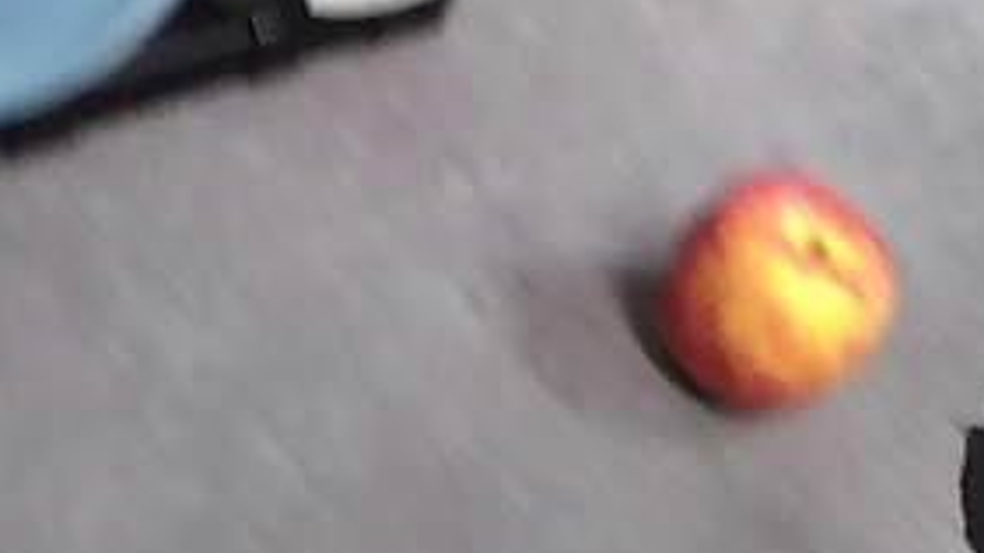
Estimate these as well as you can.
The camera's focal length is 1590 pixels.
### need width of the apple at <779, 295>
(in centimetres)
Close to 7.8 centimetres.

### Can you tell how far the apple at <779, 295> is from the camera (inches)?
About 19.8 inches from the camera.

